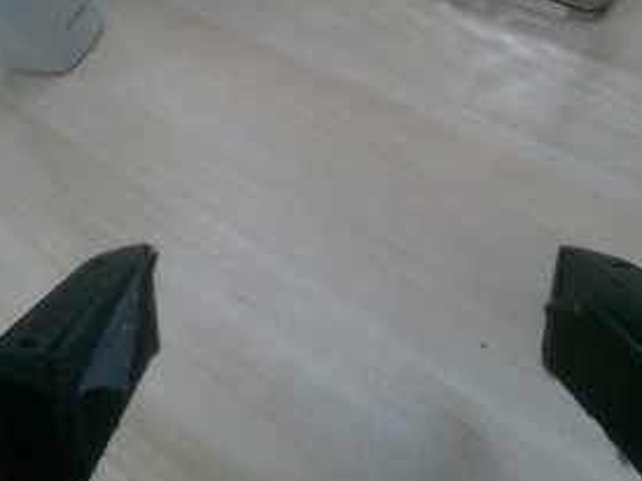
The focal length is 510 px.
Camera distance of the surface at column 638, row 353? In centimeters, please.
7.5 cm.
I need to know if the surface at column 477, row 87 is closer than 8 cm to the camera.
no
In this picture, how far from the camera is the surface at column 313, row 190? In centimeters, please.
16.7 cm.
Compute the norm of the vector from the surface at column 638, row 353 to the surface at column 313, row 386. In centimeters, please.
Best guess: 7.9 cm.
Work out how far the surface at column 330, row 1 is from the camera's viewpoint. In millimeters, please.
It's 221 mm away.
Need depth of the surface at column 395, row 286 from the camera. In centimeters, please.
Looks like 14.9 cm.
